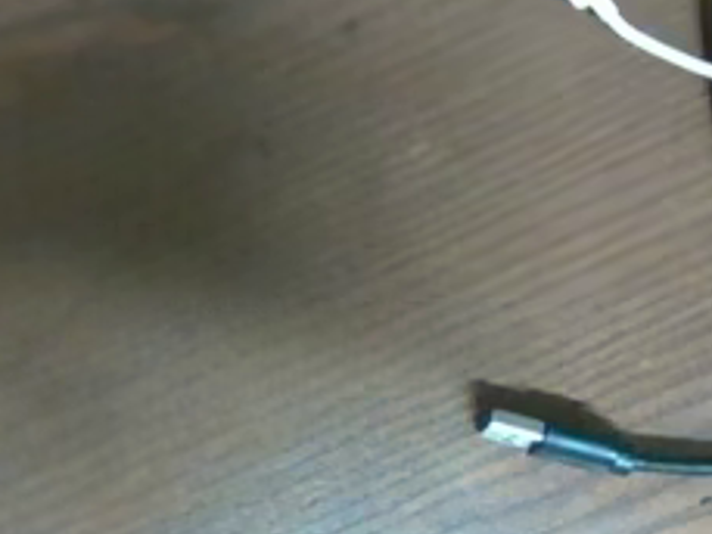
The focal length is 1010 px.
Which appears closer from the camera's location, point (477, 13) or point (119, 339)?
point (119, 339)

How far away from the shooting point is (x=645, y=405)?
0.818ft

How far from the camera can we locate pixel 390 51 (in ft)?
0.842

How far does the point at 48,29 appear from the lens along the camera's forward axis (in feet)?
0.814

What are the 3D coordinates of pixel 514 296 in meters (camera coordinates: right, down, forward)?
(0.038, 0.007, 0.250)

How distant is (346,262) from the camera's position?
9.73 inches

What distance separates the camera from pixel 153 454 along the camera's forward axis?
0.772 ft

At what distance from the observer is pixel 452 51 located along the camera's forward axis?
0.847 feet

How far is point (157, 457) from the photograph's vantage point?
0.771 ft

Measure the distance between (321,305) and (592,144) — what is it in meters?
0.079

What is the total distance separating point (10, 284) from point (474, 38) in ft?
0.429

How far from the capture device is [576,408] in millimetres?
247

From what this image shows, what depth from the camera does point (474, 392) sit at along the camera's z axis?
0.805 feet

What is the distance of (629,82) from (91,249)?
0.141m

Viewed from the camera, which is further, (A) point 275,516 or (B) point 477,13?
(B) point 477,13

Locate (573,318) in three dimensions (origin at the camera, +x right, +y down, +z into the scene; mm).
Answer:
(52, 12, 251)

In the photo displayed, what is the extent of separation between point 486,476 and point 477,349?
0.030 meters

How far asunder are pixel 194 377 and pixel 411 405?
0.052 metres

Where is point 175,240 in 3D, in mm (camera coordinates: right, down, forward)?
(-44, -6, 244)

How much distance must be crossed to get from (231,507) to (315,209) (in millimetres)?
74
